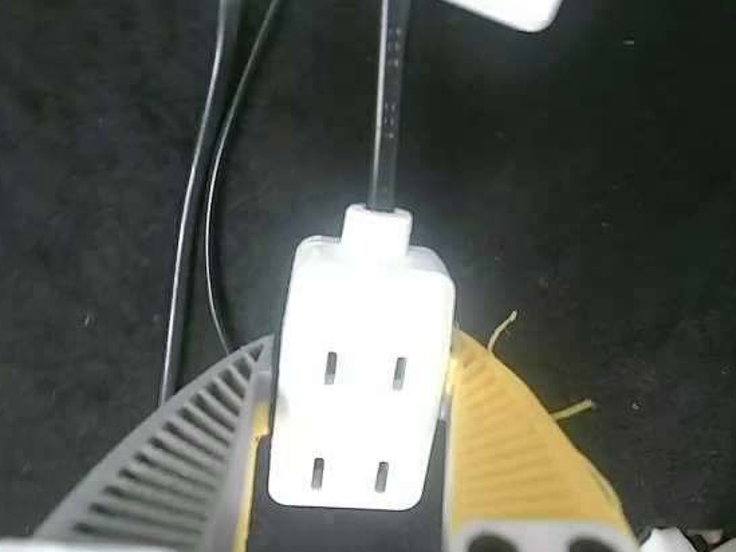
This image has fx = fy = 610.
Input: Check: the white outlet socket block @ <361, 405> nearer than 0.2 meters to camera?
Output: Yep
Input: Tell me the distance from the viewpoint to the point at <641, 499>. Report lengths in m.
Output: Looks like 0.219 meters.
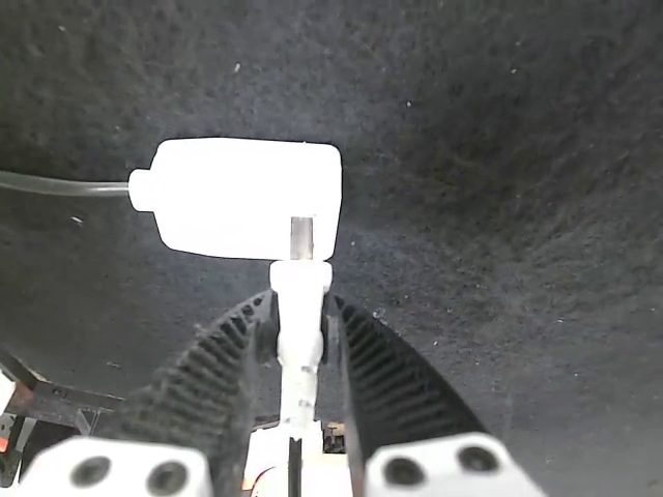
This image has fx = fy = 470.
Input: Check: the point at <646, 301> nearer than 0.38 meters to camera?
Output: Yep
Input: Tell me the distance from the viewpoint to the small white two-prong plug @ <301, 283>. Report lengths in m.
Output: Looks like 0.127 meters.
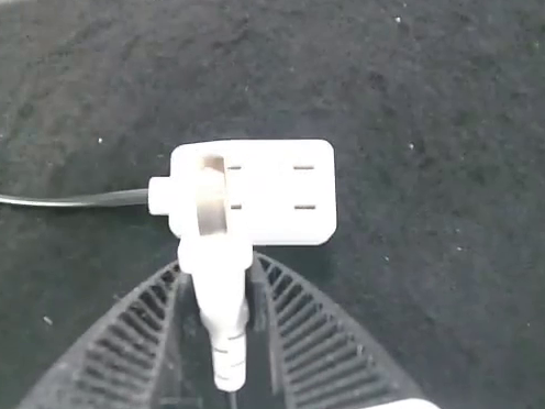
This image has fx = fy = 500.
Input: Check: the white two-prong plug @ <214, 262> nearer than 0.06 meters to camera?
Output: Nope
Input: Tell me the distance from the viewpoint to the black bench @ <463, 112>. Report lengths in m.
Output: Looks like 0.174 meters.
